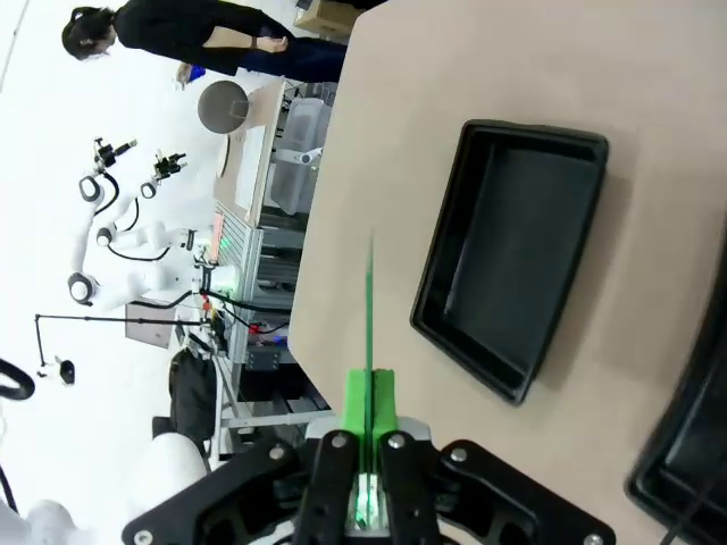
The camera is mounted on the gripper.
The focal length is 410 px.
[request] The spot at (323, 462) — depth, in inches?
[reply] 3.7
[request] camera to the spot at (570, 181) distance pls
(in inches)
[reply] 10.3
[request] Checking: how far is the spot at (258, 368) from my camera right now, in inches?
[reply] 68.4
